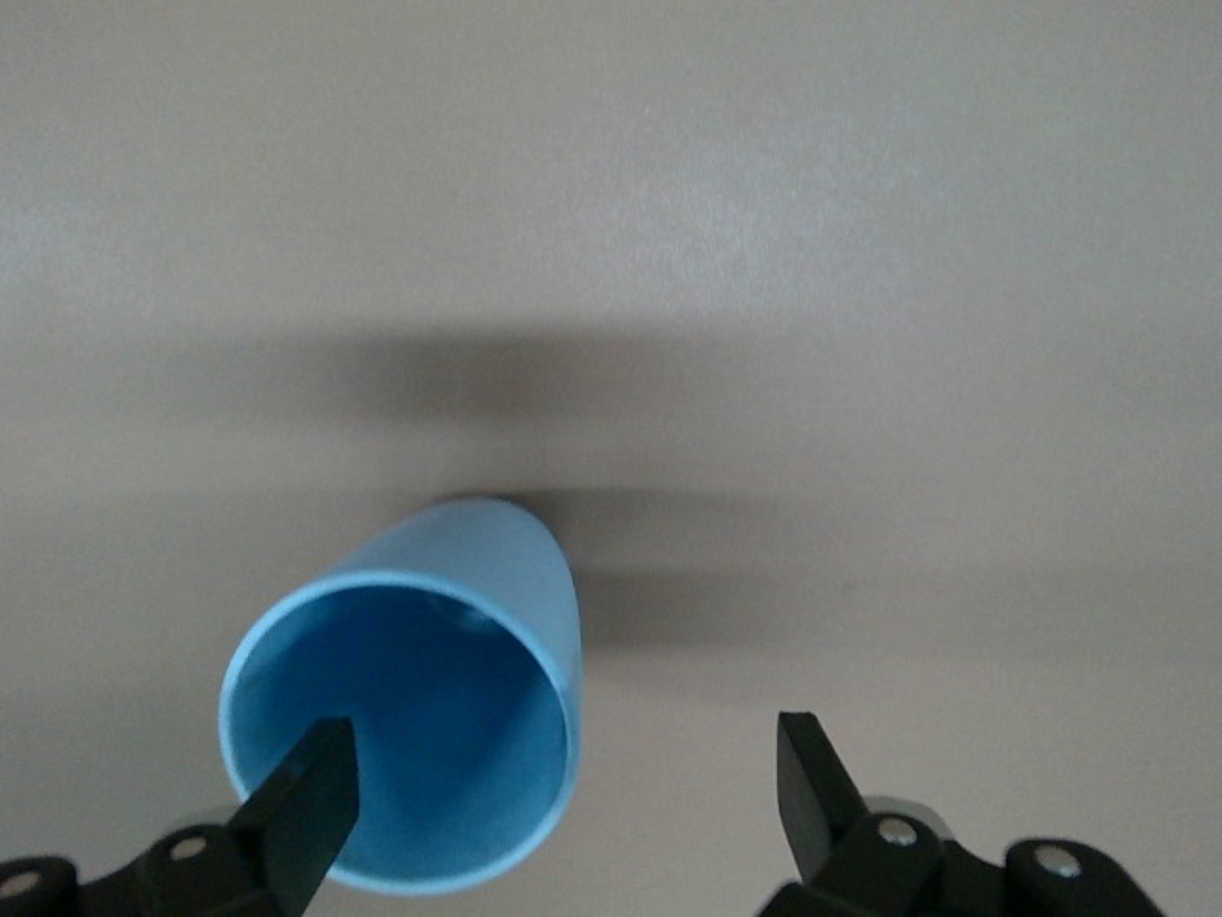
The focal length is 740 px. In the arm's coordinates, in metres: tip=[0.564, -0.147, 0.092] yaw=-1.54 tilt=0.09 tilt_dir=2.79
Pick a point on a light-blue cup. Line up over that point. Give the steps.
Light-blue cup: at (440, 639)
Spot straight below the gripper: (567, 730)
Error right in the picture ≈ -0.055 m
Error up in the picture ≈ -0.022 m, after correcting for the viewing angle (in raw pixels, the point is above the landing spot)
Picture right, in the arm's axes = (cos(yaw), sin(yaw)) = (cos(-1.54), sin(-1.54)) = (0.031, -1.000)
Picture up, in the arm's axes = (-sin(yaw), cos(yaw)) = (1.000, 0.031)
Move = error right · picture right + error up · picture up = -0.055 · (0.031, -1.000) + (-0.022) · (1.000, 0.031) = (-0.024, 0.054) m
New position = tip + move = (0.564, -0.147) + (-0.024, 0.054) = (0.540, -0.093) m
Length of the move = √((-0.024)² + 0.054²) = 0.059 m
Lined up before the move (within 0.02 m)? 0.059 ≥ 0.02, so no
